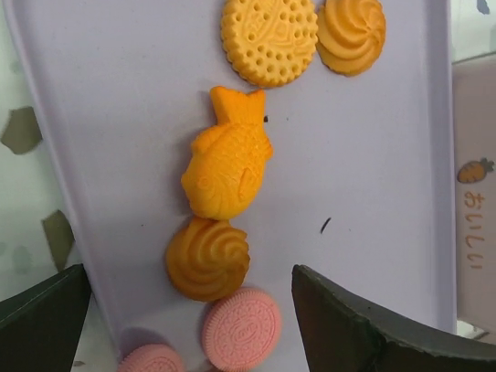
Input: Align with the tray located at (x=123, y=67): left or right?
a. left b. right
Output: a.
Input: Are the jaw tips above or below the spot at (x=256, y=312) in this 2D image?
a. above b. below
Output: a.
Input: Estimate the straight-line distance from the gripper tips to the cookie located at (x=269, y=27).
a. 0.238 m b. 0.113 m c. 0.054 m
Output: b.
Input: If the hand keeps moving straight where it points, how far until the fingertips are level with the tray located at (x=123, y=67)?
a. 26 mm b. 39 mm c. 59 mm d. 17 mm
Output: c.
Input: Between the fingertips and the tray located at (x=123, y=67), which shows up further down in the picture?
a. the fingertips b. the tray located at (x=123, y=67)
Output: a.
